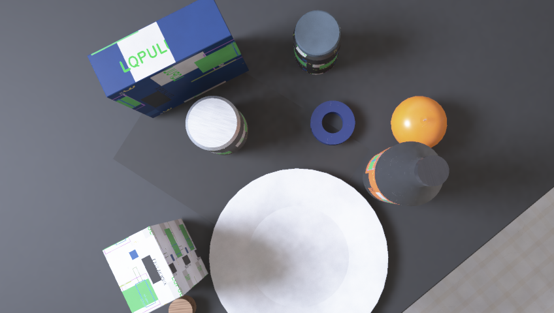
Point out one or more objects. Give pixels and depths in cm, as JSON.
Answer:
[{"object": "can", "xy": [216, 125], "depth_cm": 74.5}, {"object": "box", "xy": [170, 60], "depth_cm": 66.0}]

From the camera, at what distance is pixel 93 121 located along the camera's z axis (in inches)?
34.14

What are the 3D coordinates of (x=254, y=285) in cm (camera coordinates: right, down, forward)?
(-3.4, 19.3, 83.5)

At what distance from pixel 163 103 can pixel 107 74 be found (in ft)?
0.49

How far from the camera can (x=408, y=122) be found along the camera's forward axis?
0.77 meters

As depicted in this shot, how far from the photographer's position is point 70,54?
2.871 ft

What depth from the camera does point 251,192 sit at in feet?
2.73

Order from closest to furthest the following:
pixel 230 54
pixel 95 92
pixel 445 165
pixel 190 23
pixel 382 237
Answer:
1. pixel 445 165
2. pixel 190 23
3. pixel 230 54
4. pixel 382 237
5. pixel 95 92

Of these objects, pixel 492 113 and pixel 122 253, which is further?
pixel 492 113

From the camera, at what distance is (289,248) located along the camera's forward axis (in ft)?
2.74

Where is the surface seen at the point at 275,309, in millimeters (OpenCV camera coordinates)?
(-2, 226, 829)

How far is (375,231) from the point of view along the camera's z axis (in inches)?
32.22

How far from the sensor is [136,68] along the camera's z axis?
66.1cm

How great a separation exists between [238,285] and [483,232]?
37.0 cm

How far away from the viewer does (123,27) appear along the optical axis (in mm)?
873

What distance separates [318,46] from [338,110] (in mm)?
127

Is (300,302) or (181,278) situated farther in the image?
(300,302)

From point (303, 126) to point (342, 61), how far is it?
4.53 inches
